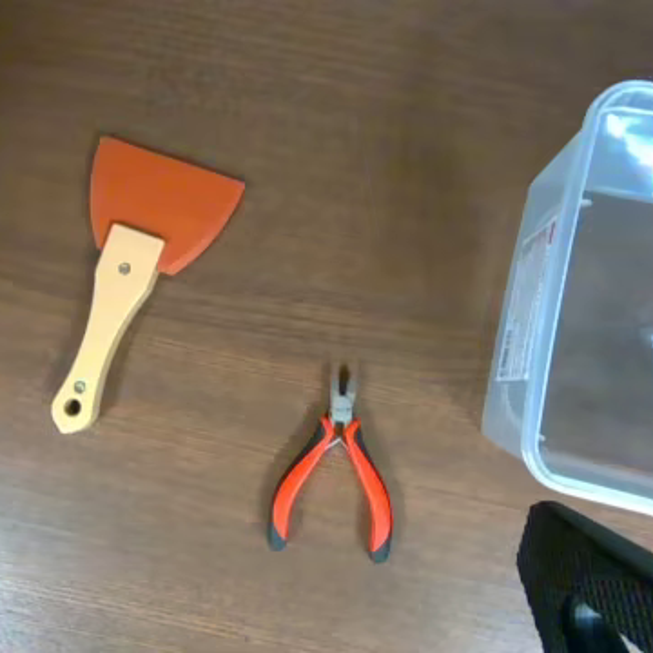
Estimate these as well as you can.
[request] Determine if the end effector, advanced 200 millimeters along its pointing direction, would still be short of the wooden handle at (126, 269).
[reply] yep
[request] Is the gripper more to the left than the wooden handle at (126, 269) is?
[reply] nope
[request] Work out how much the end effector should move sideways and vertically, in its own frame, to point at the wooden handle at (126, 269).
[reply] 73 millimeters to the left; 55 millimeters down
